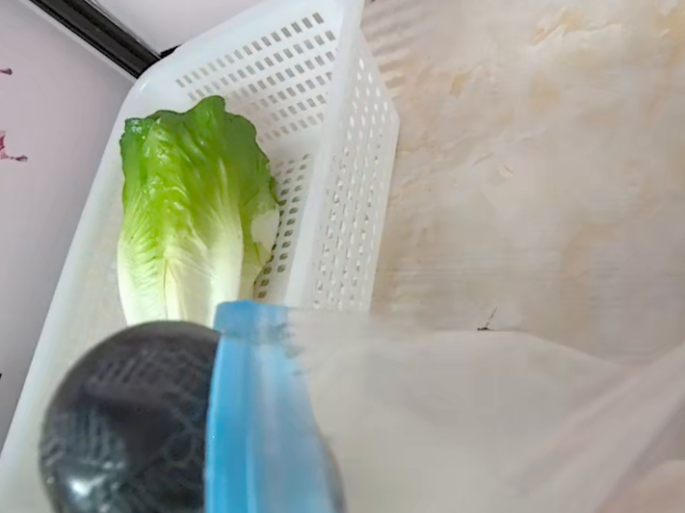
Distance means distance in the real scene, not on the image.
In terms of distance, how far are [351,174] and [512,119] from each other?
0.12m

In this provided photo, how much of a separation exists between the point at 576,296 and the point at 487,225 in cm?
7.9

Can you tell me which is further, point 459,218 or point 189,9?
point 189,9

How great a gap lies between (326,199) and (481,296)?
110 mm

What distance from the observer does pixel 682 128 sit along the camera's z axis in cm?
34.4

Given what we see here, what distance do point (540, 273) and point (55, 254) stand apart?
2.064 ft

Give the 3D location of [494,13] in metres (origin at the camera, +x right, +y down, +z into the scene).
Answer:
(0.112, -0.166, 0.472)

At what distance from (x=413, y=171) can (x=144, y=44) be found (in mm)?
534

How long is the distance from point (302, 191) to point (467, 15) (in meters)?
0.18

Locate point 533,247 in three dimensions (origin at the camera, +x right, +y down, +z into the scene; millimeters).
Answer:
(113, -5, 375)

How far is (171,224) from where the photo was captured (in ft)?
1.49

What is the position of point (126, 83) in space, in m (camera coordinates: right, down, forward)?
(-0.279, -0.210, 0.869)

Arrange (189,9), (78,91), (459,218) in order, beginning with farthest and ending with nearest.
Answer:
(78,91), (189,9), (459,218)

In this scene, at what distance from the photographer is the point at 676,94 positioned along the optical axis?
0.35 m

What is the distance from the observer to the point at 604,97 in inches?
15.09

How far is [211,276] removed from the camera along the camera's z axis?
1.493ft

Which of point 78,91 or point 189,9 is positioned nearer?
point 189,9

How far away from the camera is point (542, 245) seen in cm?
37.2

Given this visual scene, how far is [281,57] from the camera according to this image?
49.0 centimetres

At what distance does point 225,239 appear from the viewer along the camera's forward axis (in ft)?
1.52

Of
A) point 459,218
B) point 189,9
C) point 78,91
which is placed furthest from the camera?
point 78,91

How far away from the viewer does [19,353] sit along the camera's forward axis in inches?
30.23
